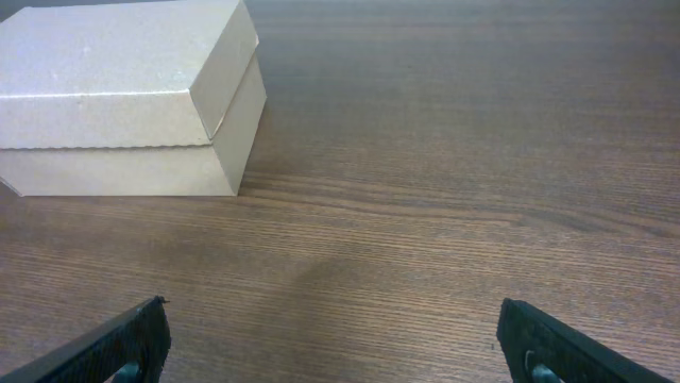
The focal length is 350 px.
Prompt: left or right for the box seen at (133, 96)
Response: left

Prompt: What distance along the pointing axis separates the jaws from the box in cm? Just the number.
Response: 13.8

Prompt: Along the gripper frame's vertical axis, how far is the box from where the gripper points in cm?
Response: up 3.7

